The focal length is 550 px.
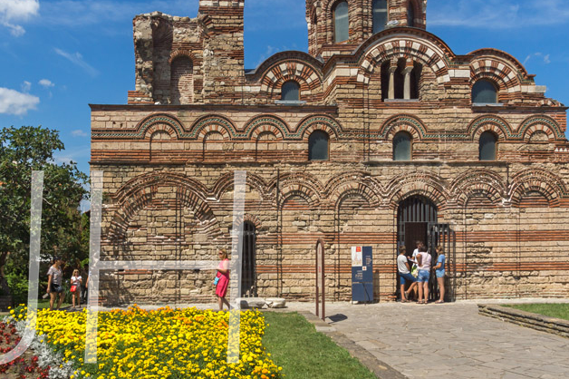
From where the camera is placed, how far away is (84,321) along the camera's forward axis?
968 cm

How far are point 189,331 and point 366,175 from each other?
7931 mm

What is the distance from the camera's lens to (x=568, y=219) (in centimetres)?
1610

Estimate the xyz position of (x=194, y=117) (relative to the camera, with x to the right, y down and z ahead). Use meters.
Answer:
(-2.49, -1.98, 14.89)

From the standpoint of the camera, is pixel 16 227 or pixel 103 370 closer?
pixel 103 370

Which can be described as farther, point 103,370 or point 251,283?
point 251,283

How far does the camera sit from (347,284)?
15226 millimetres

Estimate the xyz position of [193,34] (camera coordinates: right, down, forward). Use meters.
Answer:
(-3.21, -5.47, 18.86)

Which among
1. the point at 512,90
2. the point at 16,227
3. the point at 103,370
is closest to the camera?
the point at 103,370

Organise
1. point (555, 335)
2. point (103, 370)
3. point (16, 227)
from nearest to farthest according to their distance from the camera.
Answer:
point (103, 370) → point (555, 335) → point (16, 227)

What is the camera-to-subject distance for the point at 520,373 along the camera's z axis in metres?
7.66

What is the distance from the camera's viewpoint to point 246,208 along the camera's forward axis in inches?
589

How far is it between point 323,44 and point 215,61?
5001mm

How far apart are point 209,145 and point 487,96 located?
8.74 m

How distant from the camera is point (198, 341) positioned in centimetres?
818

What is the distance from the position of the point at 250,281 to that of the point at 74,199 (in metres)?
5.78

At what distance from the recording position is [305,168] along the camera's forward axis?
1518 cm

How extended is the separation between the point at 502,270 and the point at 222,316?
8960mm

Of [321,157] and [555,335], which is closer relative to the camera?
[555,335]

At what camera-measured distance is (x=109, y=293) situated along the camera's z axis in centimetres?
1433

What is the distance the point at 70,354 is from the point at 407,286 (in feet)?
34.1

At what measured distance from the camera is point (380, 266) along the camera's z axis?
15.4 meters

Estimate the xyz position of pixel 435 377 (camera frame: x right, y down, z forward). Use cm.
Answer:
(192, 240, 733)
